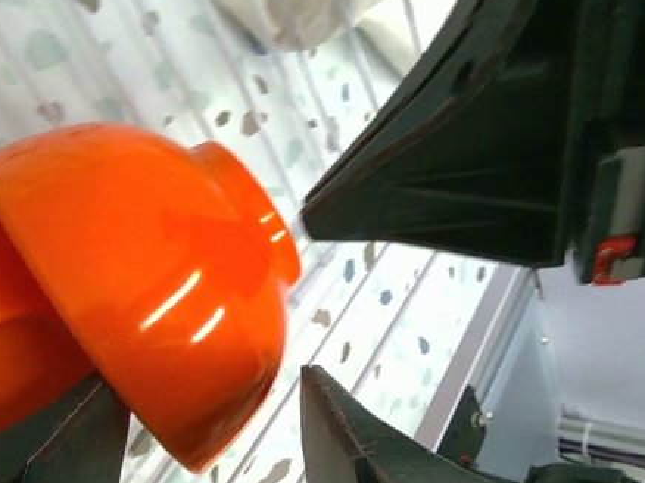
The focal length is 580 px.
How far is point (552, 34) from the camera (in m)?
0.126
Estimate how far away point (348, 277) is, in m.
0.380
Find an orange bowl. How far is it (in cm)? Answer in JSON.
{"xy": [156, 245], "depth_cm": 12.8}
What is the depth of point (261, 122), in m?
0.312
